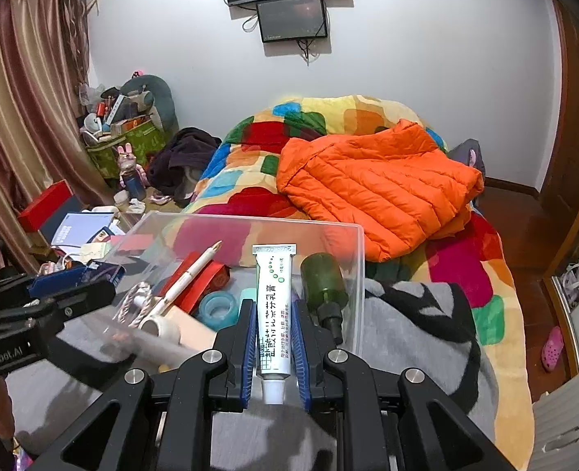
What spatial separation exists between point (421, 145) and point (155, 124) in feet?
5.59

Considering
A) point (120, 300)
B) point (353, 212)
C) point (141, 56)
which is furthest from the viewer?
point (141, 56)

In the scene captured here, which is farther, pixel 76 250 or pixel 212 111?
pixel 212 111

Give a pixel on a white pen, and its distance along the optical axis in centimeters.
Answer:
[190,277], 25.0 centimeters

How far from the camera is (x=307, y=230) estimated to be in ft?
0.83

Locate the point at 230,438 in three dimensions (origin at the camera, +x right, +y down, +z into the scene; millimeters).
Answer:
(-43, 158, 146)

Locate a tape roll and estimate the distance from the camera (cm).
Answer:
(216,308), 23.8 cm

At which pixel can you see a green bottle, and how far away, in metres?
(325, 281), 0.229 metres

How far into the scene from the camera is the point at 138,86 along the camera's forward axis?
1386mm

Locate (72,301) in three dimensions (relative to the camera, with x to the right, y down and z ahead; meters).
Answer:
(-0.124, 0.037, 0.101)

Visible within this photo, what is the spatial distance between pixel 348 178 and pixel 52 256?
1080 mm

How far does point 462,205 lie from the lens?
0.41m

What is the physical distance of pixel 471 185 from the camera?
394 mm

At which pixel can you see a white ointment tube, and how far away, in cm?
(273, 302), 11.9 cm

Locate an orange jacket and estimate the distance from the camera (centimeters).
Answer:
(378, 183), 46.7 centimeters

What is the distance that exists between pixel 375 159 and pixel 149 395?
596mm

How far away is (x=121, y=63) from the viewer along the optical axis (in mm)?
1331

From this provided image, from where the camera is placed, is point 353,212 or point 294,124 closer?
point 353,212

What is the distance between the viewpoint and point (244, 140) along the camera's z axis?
78.3 centimetres

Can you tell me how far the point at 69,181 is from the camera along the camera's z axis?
1.28 meters

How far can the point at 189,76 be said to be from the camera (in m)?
1.44

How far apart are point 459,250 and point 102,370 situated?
63.0 centimetres
